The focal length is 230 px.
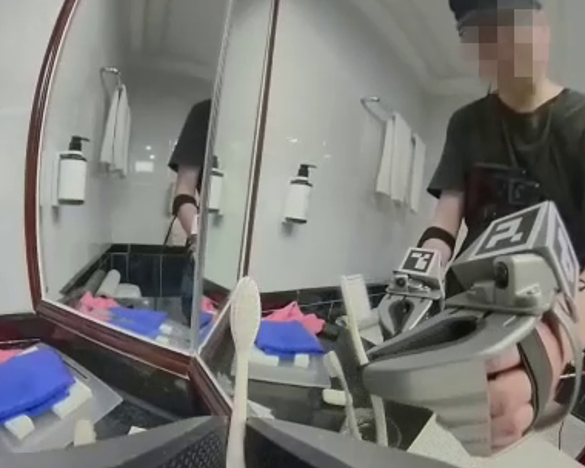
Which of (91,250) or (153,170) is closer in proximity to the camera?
(91,250)

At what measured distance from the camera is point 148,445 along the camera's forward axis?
42 mm

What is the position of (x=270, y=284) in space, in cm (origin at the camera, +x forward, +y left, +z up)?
(71.4, 6.7, -15.4)

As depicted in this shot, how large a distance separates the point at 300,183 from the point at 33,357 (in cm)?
71.5

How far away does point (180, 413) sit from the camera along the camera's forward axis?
0.820ft

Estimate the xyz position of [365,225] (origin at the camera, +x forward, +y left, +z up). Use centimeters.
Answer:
(103.8, -31.5, 4.2)

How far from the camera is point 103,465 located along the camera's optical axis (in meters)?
0.03

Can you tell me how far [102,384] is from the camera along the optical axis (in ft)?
0.75

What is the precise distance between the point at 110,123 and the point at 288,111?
738 mm

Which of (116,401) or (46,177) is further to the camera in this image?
(46,177)

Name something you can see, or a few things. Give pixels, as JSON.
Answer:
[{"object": "toothbrush", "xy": [236, 405]}]

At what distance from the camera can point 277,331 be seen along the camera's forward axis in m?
0.51

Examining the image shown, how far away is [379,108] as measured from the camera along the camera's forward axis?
0.97m

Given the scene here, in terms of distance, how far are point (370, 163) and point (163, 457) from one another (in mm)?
1081

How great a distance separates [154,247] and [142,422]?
4.677 ft

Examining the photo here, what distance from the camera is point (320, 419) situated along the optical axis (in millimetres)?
316

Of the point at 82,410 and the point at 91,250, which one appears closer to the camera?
the point at 82,410

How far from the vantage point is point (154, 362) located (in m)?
0.25
